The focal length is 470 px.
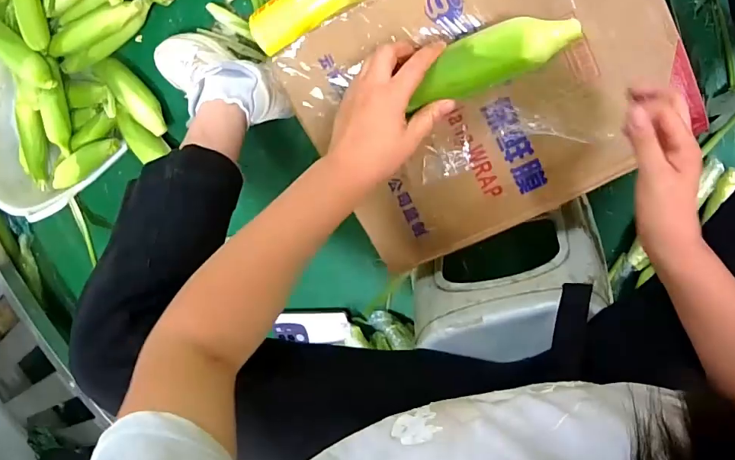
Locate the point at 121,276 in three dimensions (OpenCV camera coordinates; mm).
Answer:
(-263, 58, 454)

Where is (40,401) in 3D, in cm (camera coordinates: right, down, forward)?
(-103.6, 59.9, 116.8)

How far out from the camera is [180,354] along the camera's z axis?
0.980 feet

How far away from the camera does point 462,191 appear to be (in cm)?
52.0

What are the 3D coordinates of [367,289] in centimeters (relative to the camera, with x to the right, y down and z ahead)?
(0.0, 10.6, 83.7)

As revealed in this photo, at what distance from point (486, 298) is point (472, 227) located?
8.6 centimetres

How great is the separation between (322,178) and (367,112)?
7.6cm

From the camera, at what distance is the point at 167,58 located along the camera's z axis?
678 mm

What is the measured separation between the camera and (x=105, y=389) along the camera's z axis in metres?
0.389

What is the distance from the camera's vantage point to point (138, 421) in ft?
0.780

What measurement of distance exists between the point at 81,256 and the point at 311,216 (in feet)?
2.805

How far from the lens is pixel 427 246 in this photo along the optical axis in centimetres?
56.0

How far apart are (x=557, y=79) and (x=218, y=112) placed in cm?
44.1

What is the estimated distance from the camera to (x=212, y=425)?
0.294 meters

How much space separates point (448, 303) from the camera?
0.535 meters

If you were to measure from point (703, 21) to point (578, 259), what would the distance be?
44.0 cm

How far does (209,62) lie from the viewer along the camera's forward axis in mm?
627
